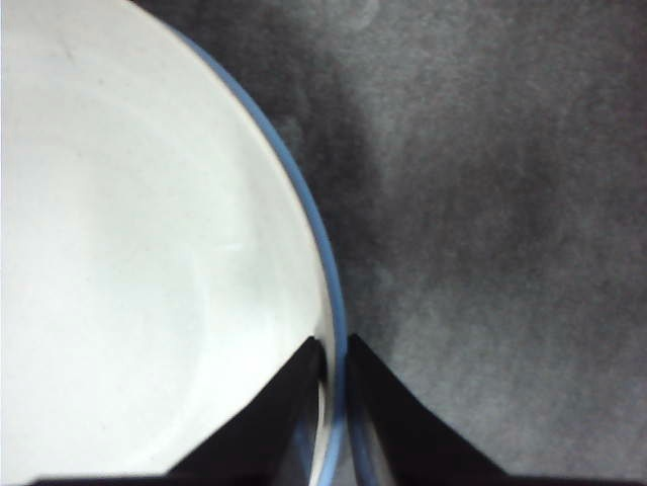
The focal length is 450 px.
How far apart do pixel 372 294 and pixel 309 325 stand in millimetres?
21

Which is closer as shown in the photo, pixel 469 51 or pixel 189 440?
pixel 469 51

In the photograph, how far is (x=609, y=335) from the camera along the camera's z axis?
12.7cm

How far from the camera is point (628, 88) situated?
4.74 inches

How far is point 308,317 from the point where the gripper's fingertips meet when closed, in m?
0.018

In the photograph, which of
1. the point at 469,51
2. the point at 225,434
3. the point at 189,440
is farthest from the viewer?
the point at 189,440

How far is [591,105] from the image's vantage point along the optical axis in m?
0.123

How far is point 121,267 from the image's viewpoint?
0.155 meters

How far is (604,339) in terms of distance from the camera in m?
0.127

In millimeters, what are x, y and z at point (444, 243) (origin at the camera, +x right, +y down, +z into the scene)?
(33, 1, 134)

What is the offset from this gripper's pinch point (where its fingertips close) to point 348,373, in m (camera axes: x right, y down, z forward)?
(0.003, 0.001, -0.015)

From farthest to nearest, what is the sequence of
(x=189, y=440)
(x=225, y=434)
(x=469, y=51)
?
(x=189, y=440)
(x=469, y=51)
(x=225, y=434)

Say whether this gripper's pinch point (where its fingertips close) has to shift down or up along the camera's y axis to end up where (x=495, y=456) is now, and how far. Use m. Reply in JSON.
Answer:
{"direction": "down", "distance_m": 0.034}

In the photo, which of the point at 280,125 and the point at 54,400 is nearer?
the point at 280,125

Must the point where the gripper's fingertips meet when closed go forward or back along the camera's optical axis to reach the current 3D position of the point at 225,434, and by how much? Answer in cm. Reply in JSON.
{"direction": "back", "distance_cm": 4.7}

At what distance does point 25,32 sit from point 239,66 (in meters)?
0.065

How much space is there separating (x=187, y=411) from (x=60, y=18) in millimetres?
127

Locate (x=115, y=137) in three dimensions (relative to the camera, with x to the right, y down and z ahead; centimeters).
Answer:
(-6.9, -3.4, 14.8)

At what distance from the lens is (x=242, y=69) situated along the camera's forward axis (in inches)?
5.53

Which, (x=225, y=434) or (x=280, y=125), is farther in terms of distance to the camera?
(x=280, y=125)

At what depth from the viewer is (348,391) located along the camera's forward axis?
4.33 inches

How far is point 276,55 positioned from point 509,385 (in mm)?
120

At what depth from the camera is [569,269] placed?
5.02 inches

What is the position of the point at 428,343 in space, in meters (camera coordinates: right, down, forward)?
(0.029, 0.031, 0.137)

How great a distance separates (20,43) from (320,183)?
0.337ft

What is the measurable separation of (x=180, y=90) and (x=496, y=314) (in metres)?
0.112

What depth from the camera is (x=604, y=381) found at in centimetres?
12.8
